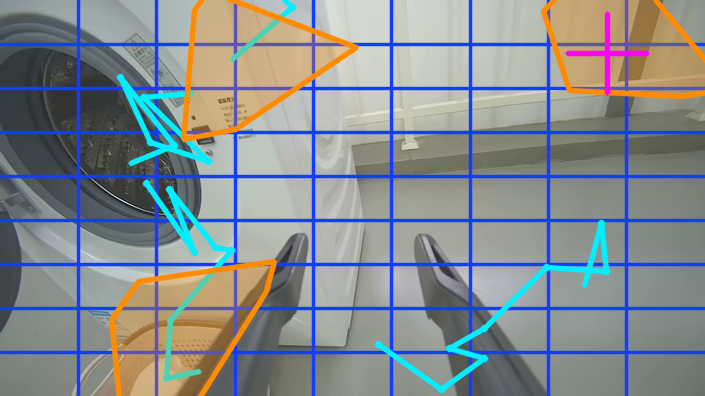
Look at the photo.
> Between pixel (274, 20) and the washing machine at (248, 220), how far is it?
About 25.4 cm, straight-line.
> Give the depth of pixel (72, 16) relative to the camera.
About 27.1 cm.
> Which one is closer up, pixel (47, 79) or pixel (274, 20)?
Looks like pixel (274, 20).
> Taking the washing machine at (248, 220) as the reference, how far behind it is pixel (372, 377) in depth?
Around 10.8 cm deeper.
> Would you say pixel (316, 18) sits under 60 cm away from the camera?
Yes
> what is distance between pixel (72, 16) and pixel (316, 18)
~35.0 cm
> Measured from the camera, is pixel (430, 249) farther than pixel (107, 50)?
No
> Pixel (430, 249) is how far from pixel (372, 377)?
Estimated: 49.3 cm.
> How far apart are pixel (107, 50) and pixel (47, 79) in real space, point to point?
Just about 21.7 cm.
